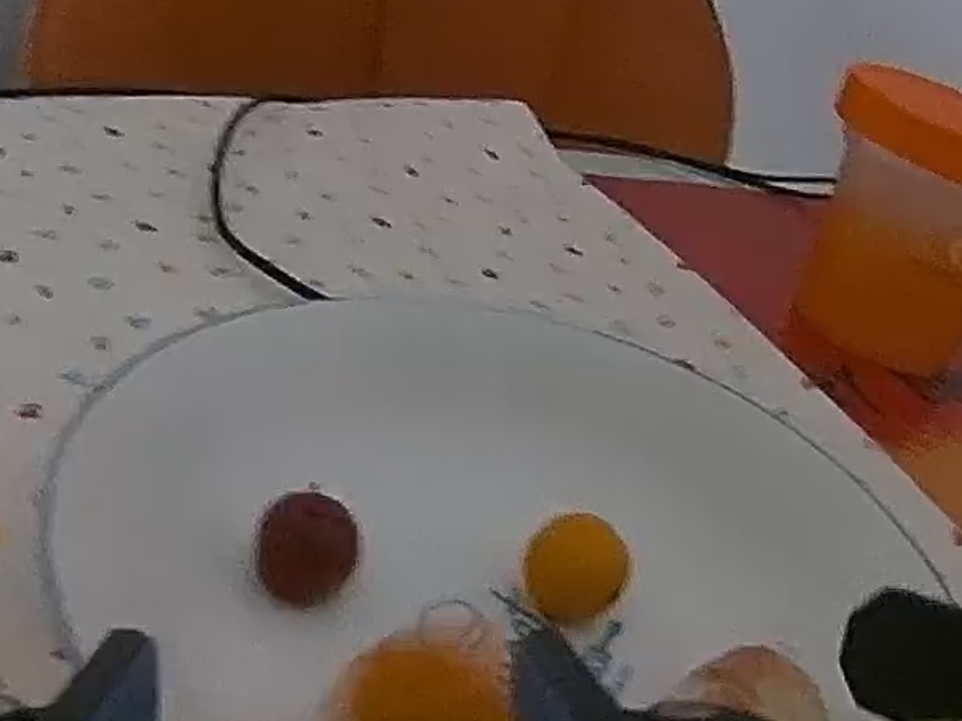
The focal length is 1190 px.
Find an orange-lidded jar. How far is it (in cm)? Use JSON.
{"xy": [929, 219], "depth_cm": 42.7}
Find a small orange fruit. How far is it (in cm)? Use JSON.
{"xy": [573, 563], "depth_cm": 27.1}
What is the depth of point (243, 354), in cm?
29.6
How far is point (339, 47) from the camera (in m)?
0.746
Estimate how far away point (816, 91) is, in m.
1.067
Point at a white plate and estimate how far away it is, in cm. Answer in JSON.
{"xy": [674, 426], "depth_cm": 31.8}
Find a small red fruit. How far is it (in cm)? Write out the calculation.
Position in the image: (307, 547)
Endpoints: (307, 490), (307, 610)
Apparent size = 610 - 490 = 120 px
Actual size ≈ 2.7 cm
Distance = focal length × actual size / apparent size = 1190 × 2.7 / 120 = 26.8 cm
